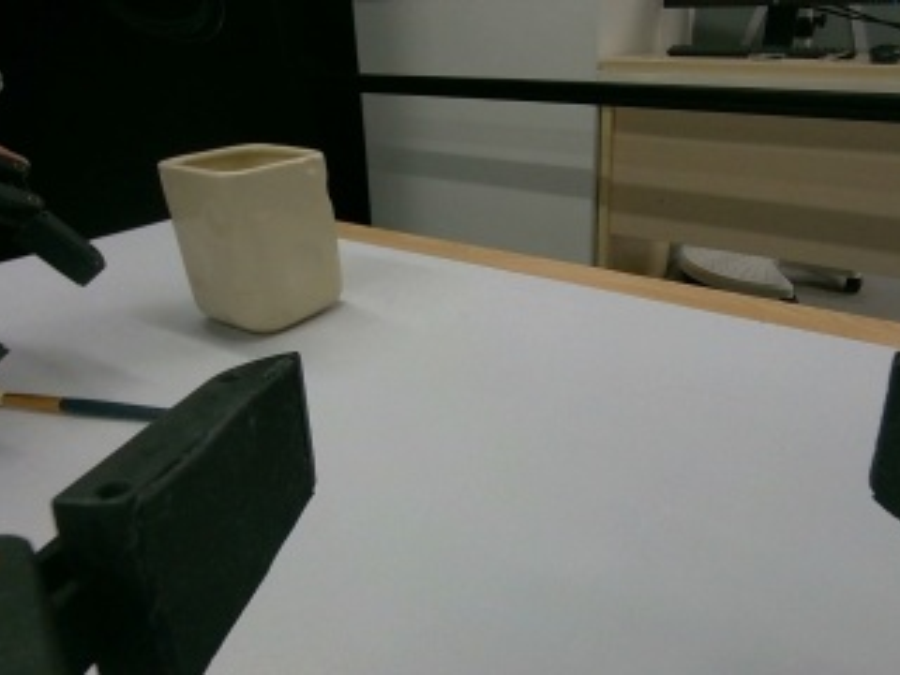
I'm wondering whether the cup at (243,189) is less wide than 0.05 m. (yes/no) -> no
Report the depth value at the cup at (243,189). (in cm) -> roughly 35.2 cm
